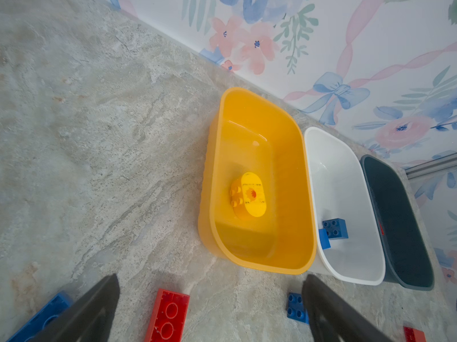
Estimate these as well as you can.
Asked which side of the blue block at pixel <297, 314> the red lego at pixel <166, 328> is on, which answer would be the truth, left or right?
left
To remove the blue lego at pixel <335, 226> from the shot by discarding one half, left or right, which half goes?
right
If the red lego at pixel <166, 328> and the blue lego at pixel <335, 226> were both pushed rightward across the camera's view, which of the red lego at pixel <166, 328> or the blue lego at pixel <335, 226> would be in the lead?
the blue lego
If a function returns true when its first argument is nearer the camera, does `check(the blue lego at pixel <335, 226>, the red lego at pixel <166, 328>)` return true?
no
